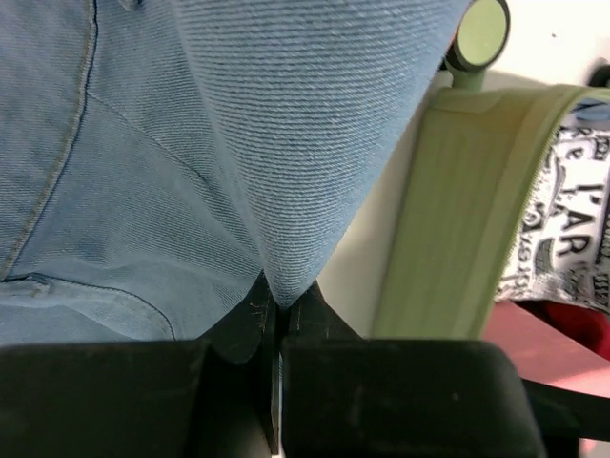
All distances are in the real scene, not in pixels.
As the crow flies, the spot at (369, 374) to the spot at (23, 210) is 0.22 m.
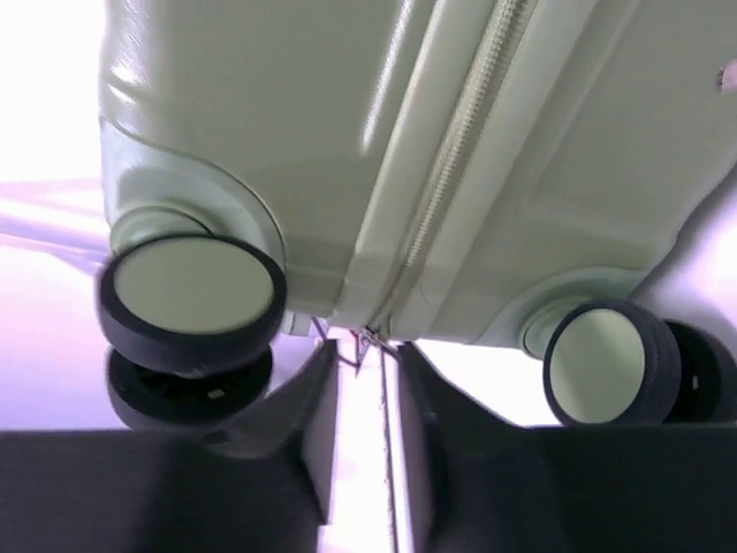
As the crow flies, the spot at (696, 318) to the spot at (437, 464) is 0.17 m.
